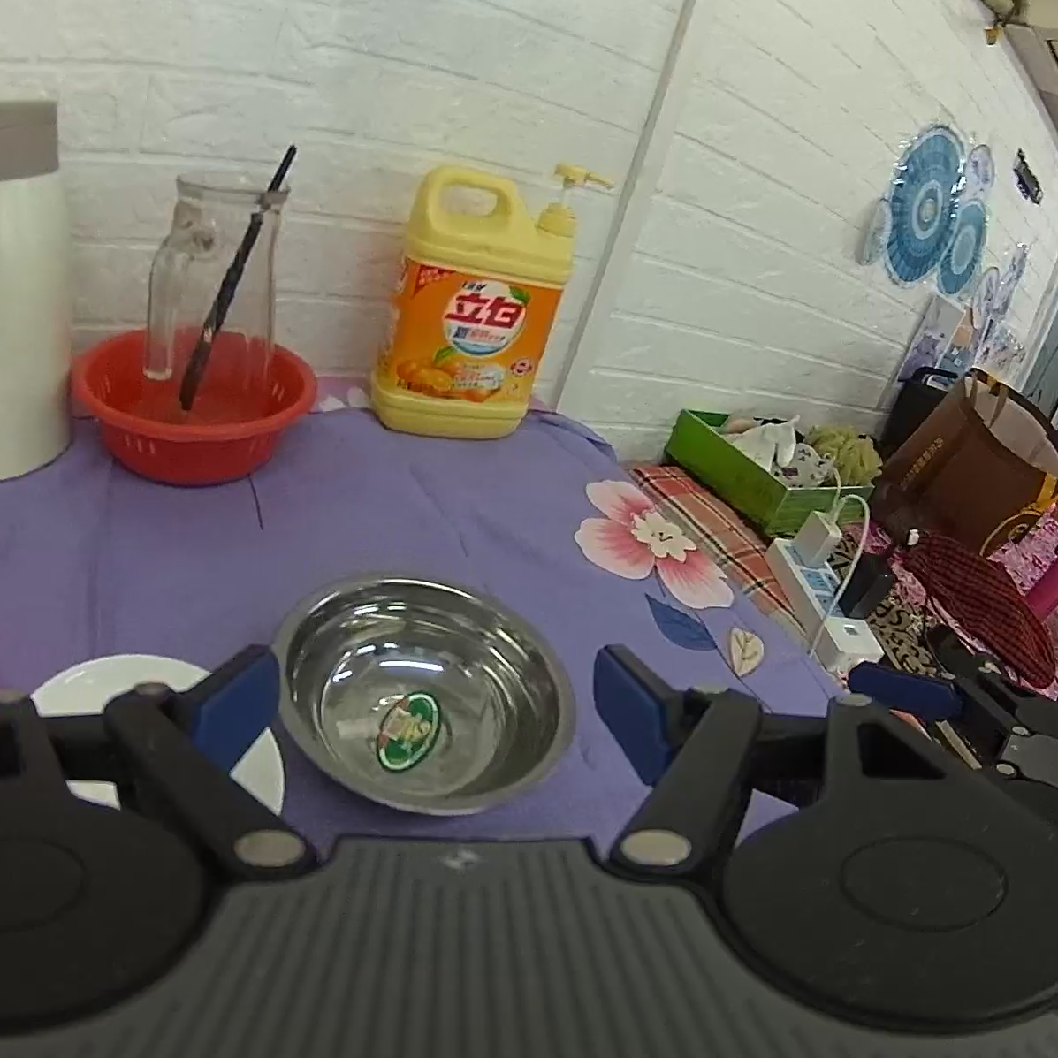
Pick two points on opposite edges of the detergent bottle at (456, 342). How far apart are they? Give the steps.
Physical span ≈ 23.1 cm
Endpoints: (422, 434), (515, 185)
Span in pixels = √((515 - 422)² + (434 - 185)²) = 266 px
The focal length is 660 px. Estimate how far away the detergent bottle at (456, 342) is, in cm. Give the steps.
Depth = focal length · physical span / span in pixels = 660 · 23.1 / 266 = 57.3 cm
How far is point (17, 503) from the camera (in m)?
0.369
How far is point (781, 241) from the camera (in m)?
0.783
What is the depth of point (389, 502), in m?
0.488
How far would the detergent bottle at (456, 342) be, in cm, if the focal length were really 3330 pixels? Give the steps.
Depth = focal length · physical span / span in pixels = 3330 · 23.1 / 266 = 289.2 cm
